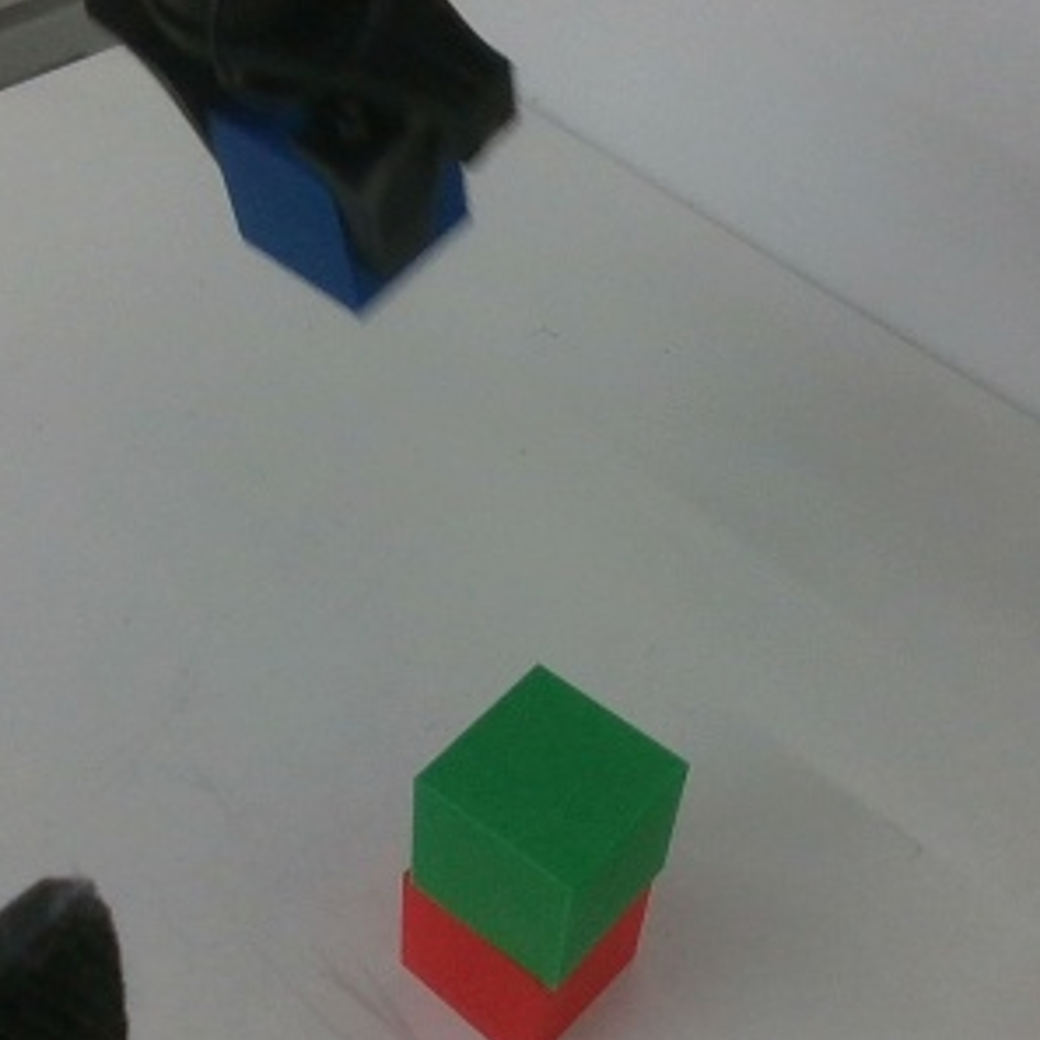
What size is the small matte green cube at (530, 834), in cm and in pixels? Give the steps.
Real size ≈ 6.9 cm
Opposite edges: (464, 922), (618, 719)
Apparent size = sqrt((618 - 464)^2 + (922 - 719)^2) = 255 px
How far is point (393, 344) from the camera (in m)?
0.654
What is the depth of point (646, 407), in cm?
64.2
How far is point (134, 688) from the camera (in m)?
0.524
